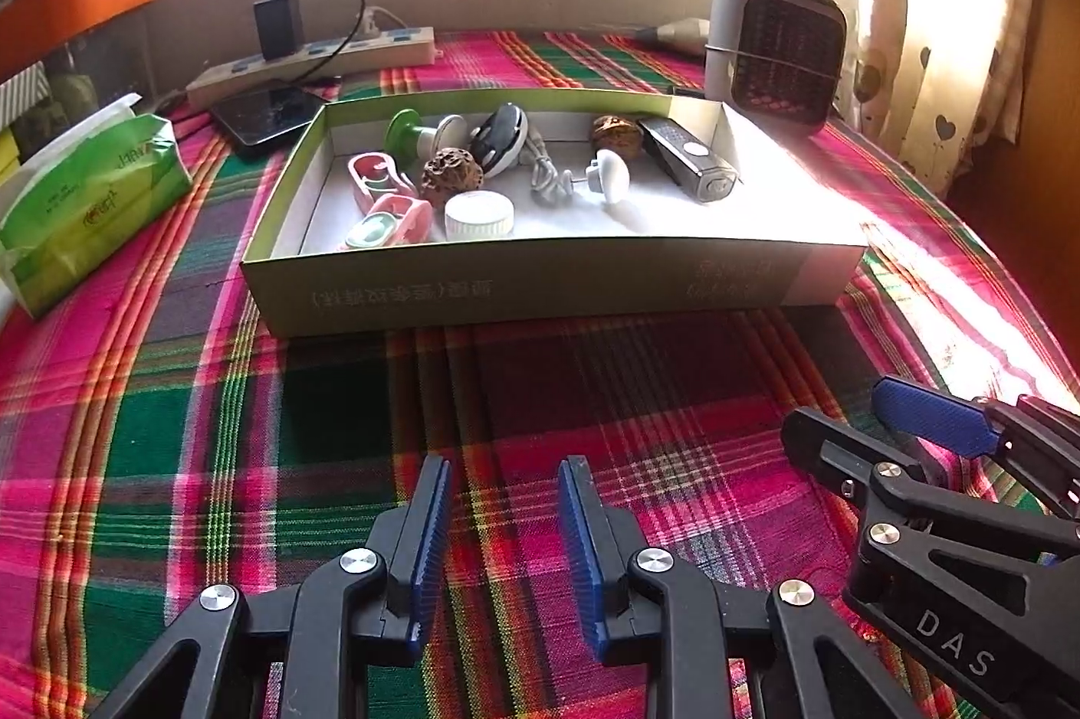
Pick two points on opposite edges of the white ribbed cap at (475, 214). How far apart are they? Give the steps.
Physical size ~ 2.6 cm
Edges: (445, 217), (514, 212)
Size in pixels = sqrt((514 - 445)**2 + (217 - 212)**2) = 69 px
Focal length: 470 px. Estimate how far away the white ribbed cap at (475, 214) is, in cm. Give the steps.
Depth = focal length * physical size / size in pixels = 470 * 2.6 / 69 = 17.7 cm
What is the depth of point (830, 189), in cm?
25.8
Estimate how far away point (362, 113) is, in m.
0.230
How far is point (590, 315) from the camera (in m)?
0.169
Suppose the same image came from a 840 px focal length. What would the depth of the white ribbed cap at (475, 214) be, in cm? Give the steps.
Depth = focal length * physical size / size in pixels = 840 * 2.6 / 69 = 31.7 cm
